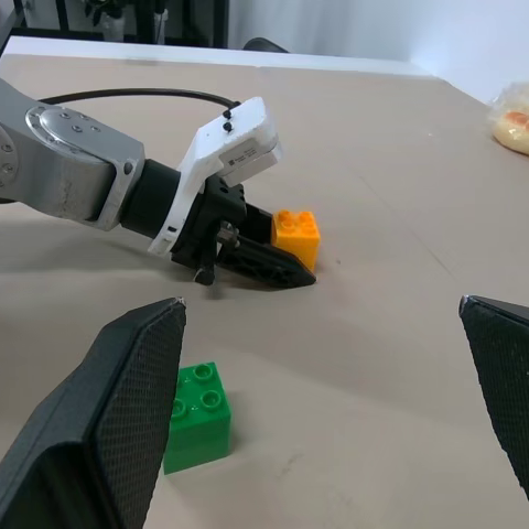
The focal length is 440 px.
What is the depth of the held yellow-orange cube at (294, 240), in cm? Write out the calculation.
True span ≈ 3.5 cm
Edge pixels: (271, 239), (319, 243)
Span in the image = sqrt((319 - 271)^2 + (243 - 239)^2) = 48 px
Distance = focal length * true span / span in the image = 440 * 3.5 / 48 = 32.1 cm
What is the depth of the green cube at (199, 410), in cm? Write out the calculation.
True span ≈ 4.8 cm
Edge pixels: (196, 465), (202, 362)
Span in the image = sqrt((202 - 196)^2 + (465 - 362)^2) = 103 px
Distance = focal length * true span / span in the image = 440 * 4.8 / 103 = 20.5 cm
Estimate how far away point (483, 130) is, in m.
0.664
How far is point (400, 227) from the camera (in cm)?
40.6
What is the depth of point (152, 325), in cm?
7.9
